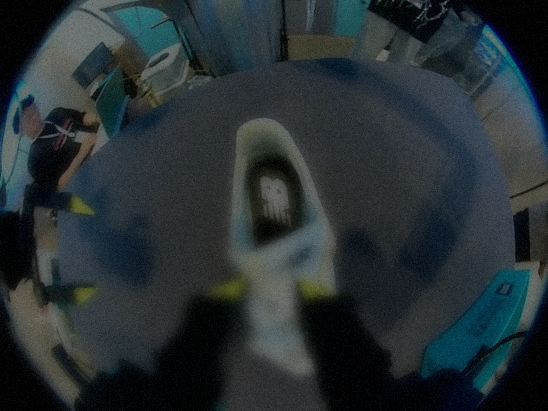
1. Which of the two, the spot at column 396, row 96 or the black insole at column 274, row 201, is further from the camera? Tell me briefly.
The spot at column 396, row 96, it's more distant.
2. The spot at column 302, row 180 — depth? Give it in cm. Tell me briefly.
Somewhere near 15.9 centimetres.
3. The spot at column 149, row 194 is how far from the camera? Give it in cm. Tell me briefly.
27.0 centimetres or so.
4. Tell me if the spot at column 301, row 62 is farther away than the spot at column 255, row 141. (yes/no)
Yes
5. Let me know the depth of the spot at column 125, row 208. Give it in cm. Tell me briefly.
Approximately 27.2 centimetres.
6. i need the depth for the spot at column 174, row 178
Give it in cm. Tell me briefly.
I'd estimate 27.0 centimetres.
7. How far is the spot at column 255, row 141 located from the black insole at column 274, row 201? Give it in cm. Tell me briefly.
Roughly 7.3 centimetres.
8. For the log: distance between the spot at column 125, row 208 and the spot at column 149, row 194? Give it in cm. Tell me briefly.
Around 7.5 centimetres.
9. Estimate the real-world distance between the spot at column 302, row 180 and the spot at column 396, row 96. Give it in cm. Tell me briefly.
That's roughly 33.8 centimetres.
